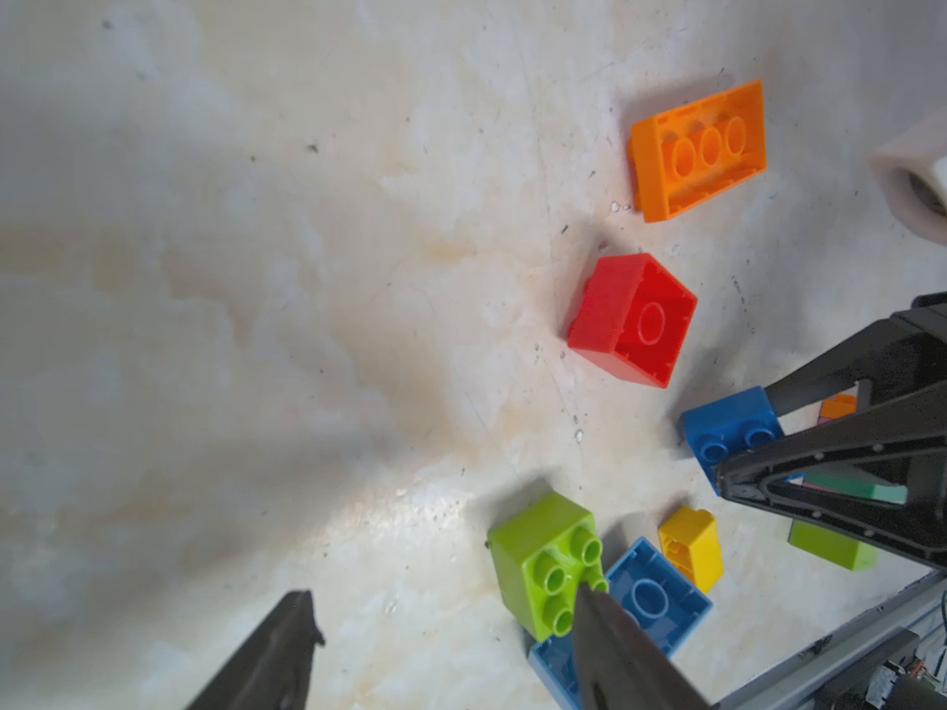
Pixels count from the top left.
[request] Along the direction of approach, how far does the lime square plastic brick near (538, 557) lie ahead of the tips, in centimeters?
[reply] 3.0 cm.
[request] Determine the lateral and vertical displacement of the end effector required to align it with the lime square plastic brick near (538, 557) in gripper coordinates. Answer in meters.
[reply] Right: 0.032 m and down: 0.022 m.
